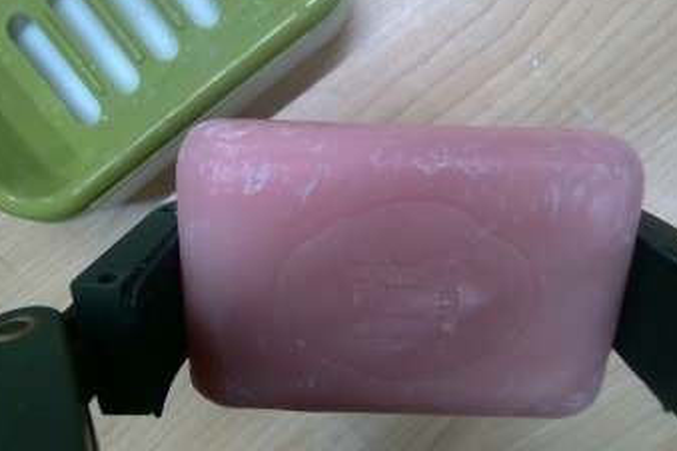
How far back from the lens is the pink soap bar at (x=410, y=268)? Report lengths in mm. Seen from the camera, the pink soap bar at (x=410, y=268) lies at a depth of 72mm.
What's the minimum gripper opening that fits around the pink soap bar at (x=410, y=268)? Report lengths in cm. Measured across, the pink soap bar at (x=410, y=268) comes to 5.1cm.
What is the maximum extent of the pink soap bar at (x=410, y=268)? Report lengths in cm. The estimate for the length of the pink soap bar at (x=410, y=268) is 7.7cm.
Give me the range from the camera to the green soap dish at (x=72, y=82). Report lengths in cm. The distance from the camera to the green soap dish at (x=72, y=82) is 14.5cm.
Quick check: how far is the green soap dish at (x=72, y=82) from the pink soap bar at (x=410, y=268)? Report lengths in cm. A straight line from the green soap dish at (x=72, y=82) to the pink soap bar at (x=410, y=268) would be 13.6cm long.
